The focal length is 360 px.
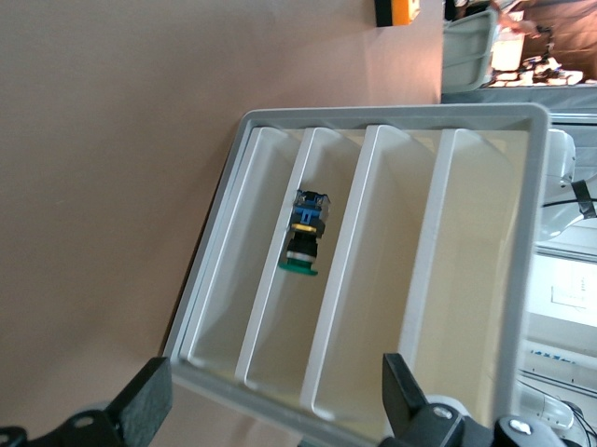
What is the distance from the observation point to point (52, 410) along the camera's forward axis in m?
0.260

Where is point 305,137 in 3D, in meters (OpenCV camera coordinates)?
(0.004, -0.090, 0.359)

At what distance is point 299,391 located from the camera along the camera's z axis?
310 mm

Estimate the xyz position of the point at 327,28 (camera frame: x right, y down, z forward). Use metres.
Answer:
(0.040, -0.301, 0.542)

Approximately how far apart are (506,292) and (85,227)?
0.301 metres

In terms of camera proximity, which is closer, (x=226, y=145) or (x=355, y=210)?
(x=355, y=210)

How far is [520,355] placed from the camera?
0.231 metres

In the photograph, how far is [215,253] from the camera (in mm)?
356

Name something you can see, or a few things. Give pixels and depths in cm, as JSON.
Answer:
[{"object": "button", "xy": [305, 236], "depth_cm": 33.7}]

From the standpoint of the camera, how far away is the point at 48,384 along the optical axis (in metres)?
0.255

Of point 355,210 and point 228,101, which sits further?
point 228,101

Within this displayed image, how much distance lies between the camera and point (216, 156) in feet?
1.225

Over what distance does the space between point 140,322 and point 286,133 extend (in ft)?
0.768

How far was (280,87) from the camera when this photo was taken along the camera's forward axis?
1.493ft

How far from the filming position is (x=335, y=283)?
296mm

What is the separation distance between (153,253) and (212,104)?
0.511 feet

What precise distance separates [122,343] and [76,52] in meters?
0.225

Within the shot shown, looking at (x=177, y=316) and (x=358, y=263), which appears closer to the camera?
(x=358, y=263)
